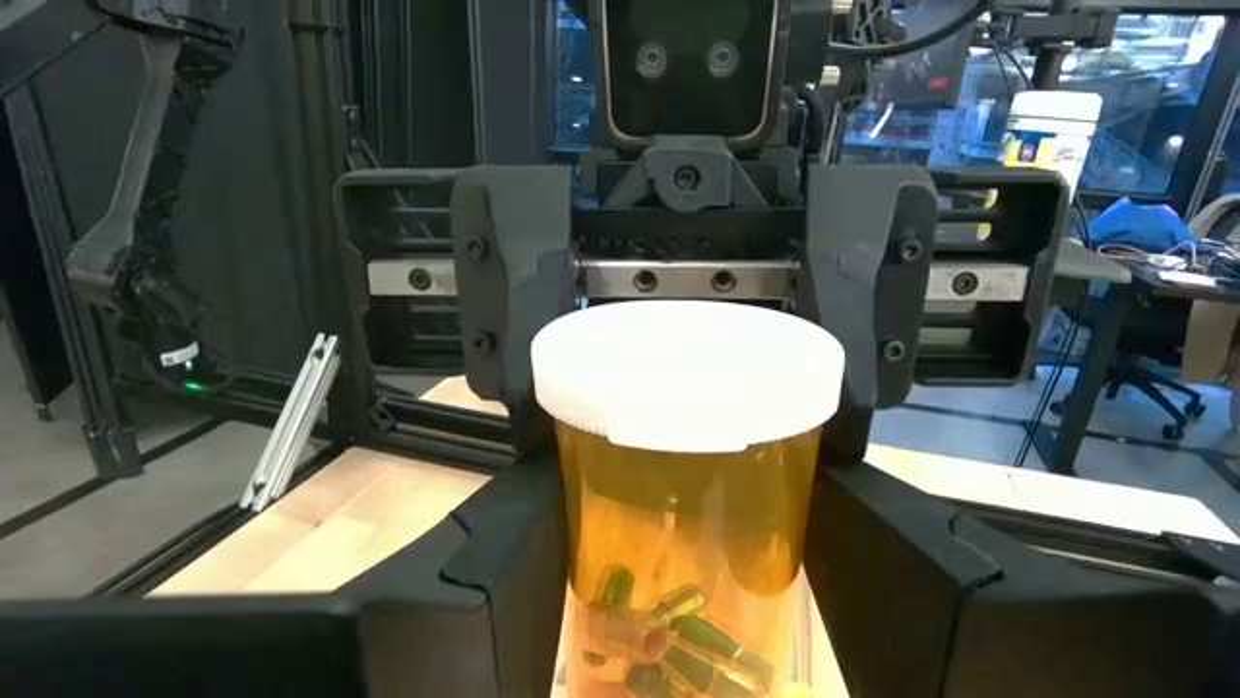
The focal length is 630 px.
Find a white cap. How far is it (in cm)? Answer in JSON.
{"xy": [679, 377], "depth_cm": 8.3}
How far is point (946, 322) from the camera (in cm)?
16.5
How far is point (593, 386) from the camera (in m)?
0.083
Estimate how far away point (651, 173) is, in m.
0.160
